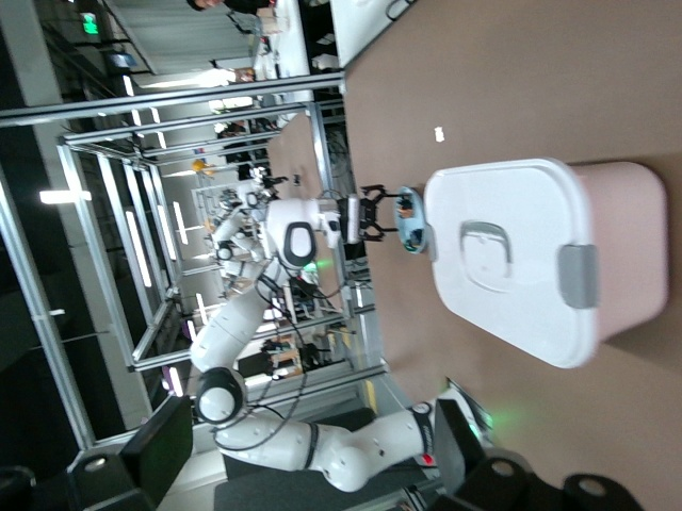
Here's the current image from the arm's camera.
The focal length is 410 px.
Compute the norm of the vector from the spot at pixel column 622, row 22 to the spot at pixel column 34, row 296. In millimetres, please. No need to be exact.
=> 1655 millimeters
Compute the norm of the vector from the spot at pixel column 636, row 297 to the spot at pixel column 389, row 203. In millimetres, please. No need to be exact.
=> 882 millimeters
Compute the norm of the vector from the spot at pixel column 387, row 422 to the spot at pixel column 379, row 106. In millimetres, please. No need to be exact.
=> 867 millimeters
What's the distance to the spot at pixel column 387, row 422 from the camera position? In millimetres, please. No need to be exact.
=> 1031 millimeters
Please tell me the depth of the spot at pixel column 532, row 39 as seen from the camera. In millimetres, please. No need to be exact.
=> 597 millimeters
Depth estimate for the spot at pixel column 622, row 22, please. In millimetres, please. No need to be exact.
=> 464 millimeters
